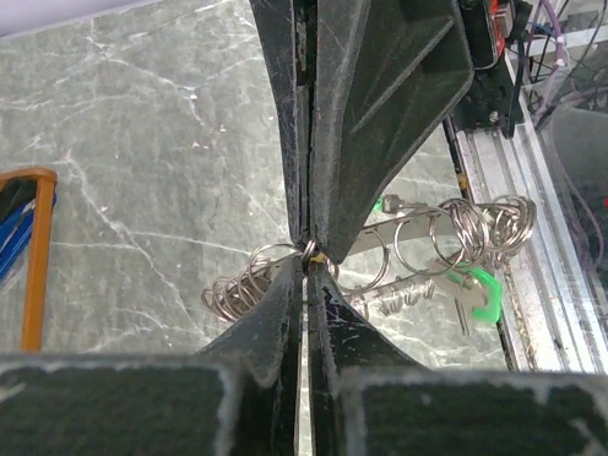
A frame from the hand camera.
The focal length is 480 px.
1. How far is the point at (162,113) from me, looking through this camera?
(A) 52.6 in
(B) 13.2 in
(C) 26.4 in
C
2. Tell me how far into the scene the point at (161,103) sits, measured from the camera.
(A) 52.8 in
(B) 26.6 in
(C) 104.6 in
B
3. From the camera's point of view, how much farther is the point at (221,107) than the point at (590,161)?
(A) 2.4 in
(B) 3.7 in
B
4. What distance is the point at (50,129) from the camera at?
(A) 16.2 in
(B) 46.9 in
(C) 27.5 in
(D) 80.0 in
C
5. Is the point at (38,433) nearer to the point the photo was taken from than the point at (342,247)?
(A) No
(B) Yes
B
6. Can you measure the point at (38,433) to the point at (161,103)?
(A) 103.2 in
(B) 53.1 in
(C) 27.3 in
C
